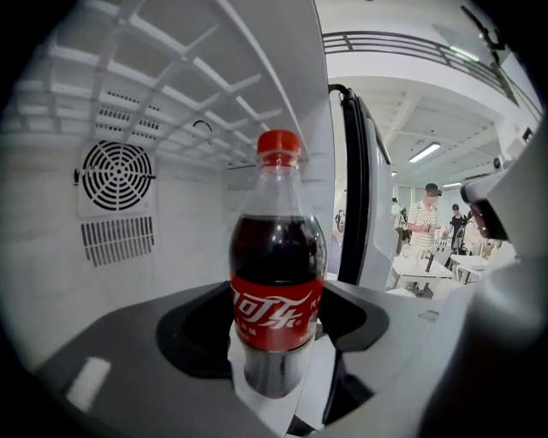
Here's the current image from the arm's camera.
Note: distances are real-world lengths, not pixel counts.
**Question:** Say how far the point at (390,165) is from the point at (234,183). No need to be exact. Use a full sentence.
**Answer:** The distance of the point at (390,165) from the point at (234,183) is about 0.53 m.

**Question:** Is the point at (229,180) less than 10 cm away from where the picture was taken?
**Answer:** No.

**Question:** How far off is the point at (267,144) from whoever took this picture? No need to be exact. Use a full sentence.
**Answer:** In this image, the depth of the point at (267,144) is roughly 0.07 m.

